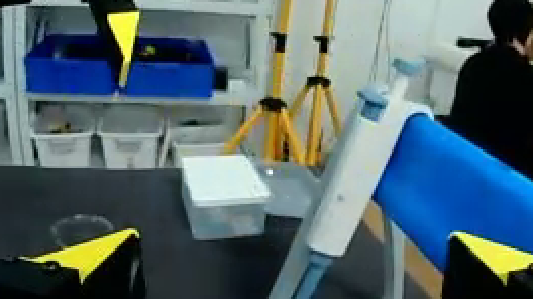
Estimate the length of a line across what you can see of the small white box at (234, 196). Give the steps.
Real size ~ 11.2 cm
Edges: (185, 199), (269, 194)
Size in the image = sqrt((269 - 185)**2 + (199 - 194)**2) = 84 px
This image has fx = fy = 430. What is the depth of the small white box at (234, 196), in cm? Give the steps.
Distance from the camera = focal length * real size / size in the image = 430 * 11.2 / 84 = 57.3 cm
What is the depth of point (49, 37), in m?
1.996
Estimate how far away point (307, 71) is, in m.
2.564
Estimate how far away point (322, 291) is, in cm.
46.4
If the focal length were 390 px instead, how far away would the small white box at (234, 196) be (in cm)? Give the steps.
Distance from the camera = focal length * real size / size in the image = 390 * 11.2 / 84 = 52.0 cm
